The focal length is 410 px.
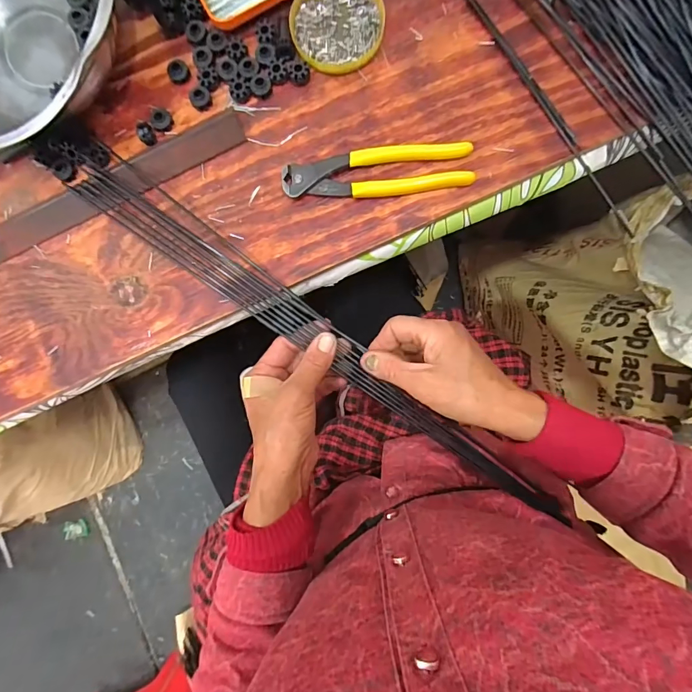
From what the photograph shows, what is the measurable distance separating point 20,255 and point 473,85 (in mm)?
446

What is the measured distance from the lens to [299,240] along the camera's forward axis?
0.373 m

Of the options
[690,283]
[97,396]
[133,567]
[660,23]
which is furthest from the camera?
[133,567]

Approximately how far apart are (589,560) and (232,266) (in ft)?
1.084

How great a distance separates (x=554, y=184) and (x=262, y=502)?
0.387m

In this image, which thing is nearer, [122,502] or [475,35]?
[475,35]

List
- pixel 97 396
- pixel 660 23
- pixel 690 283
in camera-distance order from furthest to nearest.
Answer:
pixel 97 396, pixel 690 283, pixel 660 23

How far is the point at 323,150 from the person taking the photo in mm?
376

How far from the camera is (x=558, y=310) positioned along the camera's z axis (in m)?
0.707

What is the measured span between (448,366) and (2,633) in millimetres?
1676

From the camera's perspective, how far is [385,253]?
1.295ft

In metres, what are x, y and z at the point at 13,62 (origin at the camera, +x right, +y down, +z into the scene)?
(-0.307, -0.263, 0.381)

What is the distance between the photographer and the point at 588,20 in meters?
0.365

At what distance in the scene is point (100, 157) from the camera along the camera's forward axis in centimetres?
37.8

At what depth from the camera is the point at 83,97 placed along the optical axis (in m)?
0.364

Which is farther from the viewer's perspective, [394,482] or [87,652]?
[87,652]

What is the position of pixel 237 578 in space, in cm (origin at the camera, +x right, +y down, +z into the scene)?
(-8.2, 17.7, 31.4)

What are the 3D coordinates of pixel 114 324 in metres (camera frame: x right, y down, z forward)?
(-0.213, -0.020, 0.380)

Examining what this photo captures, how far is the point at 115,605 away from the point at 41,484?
502mm

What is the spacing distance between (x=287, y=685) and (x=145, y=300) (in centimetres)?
31.5

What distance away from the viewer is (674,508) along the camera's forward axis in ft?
0.939

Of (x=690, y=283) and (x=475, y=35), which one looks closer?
(x=475, y=35)

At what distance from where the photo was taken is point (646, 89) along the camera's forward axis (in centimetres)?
36.3
